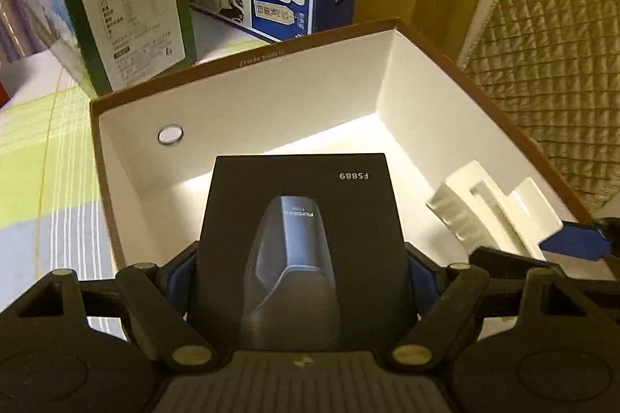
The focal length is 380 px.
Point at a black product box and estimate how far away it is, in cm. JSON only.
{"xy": [302, 263], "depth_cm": 11.8}
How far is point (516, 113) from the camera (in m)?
0.639
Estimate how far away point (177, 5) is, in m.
0.339
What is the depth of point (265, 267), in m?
0.119
